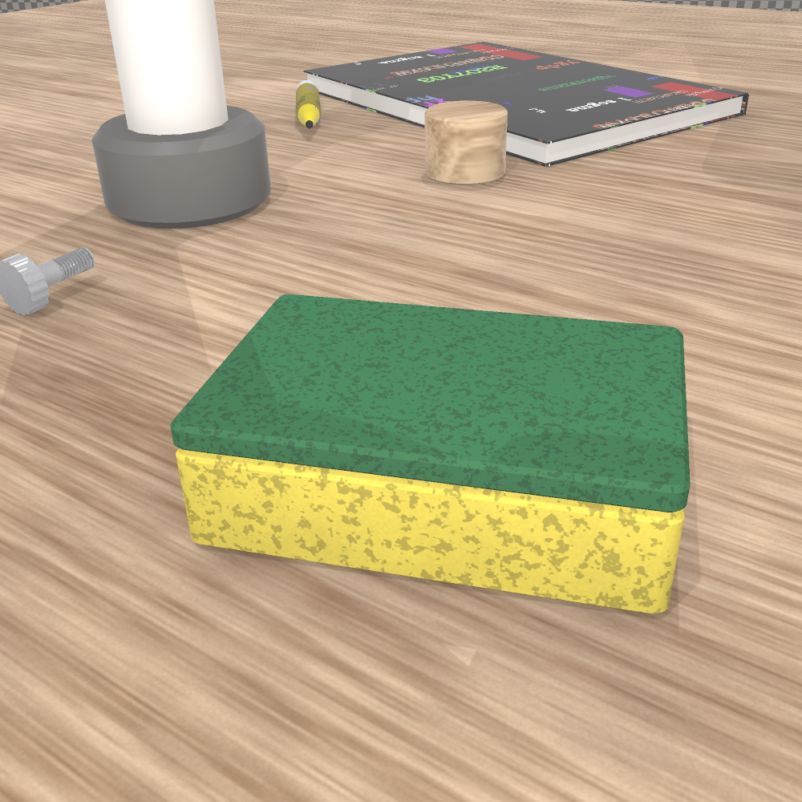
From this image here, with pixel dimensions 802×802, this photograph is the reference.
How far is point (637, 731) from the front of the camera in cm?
14.9

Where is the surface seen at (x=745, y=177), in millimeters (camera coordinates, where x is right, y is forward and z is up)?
(155, 401, 101)

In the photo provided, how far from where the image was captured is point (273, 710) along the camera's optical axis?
0.508 feet

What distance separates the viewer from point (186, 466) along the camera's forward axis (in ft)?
0.588

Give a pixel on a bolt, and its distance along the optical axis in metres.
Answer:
[34,280], 0.285 metres

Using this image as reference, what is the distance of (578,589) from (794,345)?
0.136m

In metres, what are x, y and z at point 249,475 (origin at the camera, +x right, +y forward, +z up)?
(-0.030, 0.176, -0.015)

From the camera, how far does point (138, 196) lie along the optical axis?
35.3cm

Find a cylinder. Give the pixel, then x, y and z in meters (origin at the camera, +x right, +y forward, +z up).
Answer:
(465,142), at (0.028, 0.390, 0.114)

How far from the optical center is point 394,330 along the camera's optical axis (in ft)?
0.684

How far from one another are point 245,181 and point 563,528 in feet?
0.810

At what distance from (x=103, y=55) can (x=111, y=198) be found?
40.3 cm

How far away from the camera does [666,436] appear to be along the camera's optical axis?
0.168 metres

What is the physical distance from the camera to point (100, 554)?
19.1 centimetres

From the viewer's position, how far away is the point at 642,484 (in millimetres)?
156

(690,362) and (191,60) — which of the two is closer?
(690,362)

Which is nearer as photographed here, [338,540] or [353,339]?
[338,540]

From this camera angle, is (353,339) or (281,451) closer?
(281,451)

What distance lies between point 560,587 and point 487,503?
2.3 centimetres
